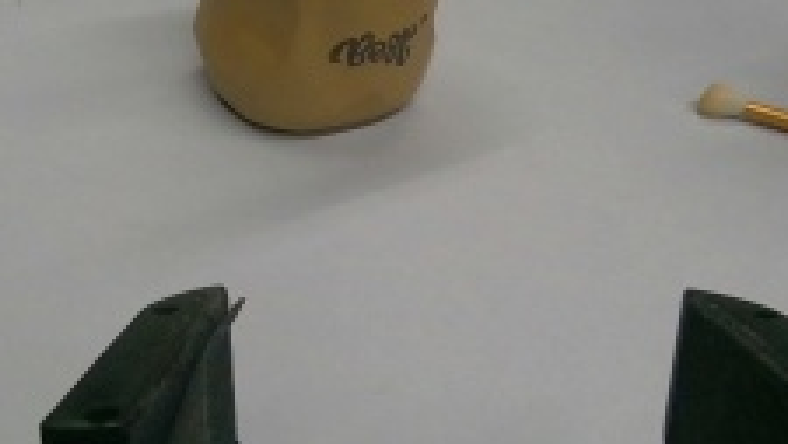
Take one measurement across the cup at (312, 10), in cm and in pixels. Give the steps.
Actual size ≈ 8.0 cm
Edges: (197, 10), (436, 10)
Size in the image = 436 - 197 = 239 px
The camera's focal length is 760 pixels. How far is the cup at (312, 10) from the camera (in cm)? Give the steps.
Depth = focal length × actual size / size in the image = 760 × 8.0 / 239 = 25.4 cm
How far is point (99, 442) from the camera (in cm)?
6.7
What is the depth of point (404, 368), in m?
0.200
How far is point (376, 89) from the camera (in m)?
0.262
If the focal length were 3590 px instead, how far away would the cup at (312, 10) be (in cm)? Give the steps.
Depth = focal length × actual size / size in the image = 3590 × 8.0 / 239 = 120.2 cm
